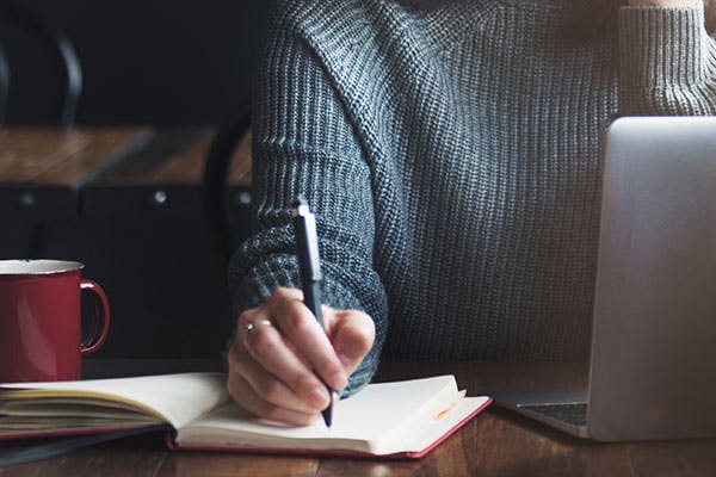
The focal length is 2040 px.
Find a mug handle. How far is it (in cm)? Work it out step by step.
Location: (97, 317)
Edge pixels: (93, 352), (96, 283)
Span in the image = √((96 − 93)² + (352 − 283)²) = 69 px
Actual span ≈ 4.8 cm
Distance from the camera = focal length × actual span / span in the image = 2040 × 4.8 / 69 = 141.9 cm
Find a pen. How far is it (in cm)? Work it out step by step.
Location: (310, 271)
Edge pixels: (298, 197), (329, 426)
Span in the image = √((329 − 298)² + (426 − 197)²) = 231 px
Actual span ≈ 13.9 cm
Distance from the camera = focal length × actual span / span in the image = 2040 × 13.9 / 231 = 122.8 cm
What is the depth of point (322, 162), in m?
1.526
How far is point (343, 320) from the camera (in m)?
1.280
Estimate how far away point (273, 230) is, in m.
1.457
